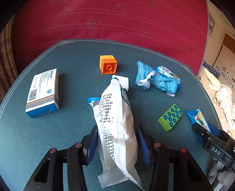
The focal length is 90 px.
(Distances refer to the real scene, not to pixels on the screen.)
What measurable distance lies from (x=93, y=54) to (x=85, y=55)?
27 mm

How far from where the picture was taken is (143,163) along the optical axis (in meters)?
0.100

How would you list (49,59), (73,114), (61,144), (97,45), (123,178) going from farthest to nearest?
(97,45)
(49,59)
(73,114)
(61,144)
(123,178)

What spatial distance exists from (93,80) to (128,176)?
0.595 ft

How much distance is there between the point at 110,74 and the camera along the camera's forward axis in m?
0.214

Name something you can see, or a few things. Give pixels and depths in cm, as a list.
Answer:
- white printed bag (116,125): 9.0 cm
- orange block (108,65): 19.5 cm
- medicine box (43,92): 12.3 cm

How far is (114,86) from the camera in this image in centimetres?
11.4

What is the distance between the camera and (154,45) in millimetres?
483

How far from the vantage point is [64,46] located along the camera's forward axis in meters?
0.304

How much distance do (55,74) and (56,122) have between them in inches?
3.85

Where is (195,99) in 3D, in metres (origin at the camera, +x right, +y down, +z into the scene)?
(0.258, 0.008, 0.227)

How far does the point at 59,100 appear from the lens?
0.472 feet

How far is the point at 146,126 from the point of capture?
14.2 centimetres

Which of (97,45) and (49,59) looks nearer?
(49,59)

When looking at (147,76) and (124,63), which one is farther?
(124,63)

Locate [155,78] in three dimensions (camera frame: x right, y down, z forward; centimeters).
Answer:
(8.2, -3.8, 18.8)

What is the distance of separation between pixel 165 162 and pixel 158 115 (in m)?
0.121

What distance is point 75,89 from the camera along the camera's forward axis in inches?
6.57
